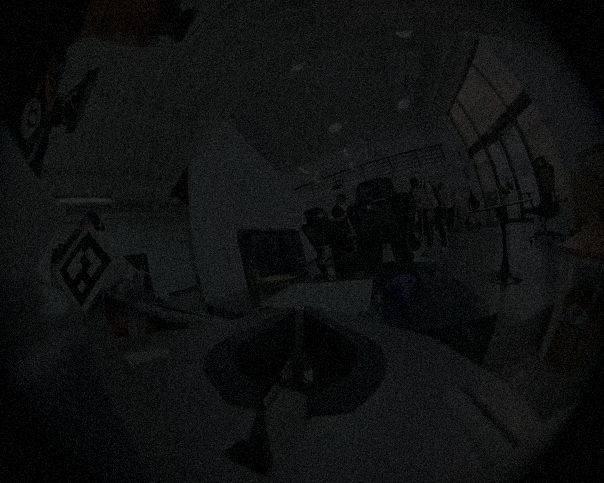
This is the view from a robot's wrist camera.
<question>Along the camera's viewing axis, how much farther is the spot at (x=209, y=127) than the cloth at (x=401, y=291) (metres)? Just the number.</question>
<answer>0.79</answer>
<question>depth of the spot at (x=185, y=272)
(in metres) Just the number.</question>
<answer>3.44</answer>
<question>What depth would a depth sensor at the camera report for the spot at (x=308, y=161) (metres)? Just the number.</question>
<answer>6.27</answer>
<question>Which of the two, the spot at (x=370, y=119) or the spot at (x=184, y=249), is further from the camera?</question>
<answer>spot at (x=370, y=119)</answer>
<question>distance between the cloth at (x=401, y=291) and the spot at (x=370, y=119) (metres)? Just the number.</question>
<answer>7.01</answer>
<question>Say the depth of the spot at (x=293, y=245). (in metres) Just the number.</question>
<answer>2.30</answer>
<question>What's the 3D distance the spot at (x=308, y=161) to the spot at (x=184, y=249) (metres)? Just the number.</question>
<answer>6.21</answer>
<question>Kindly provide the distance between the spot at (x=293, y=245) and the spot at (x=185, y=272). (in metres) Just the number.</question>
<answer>3.57</answer>
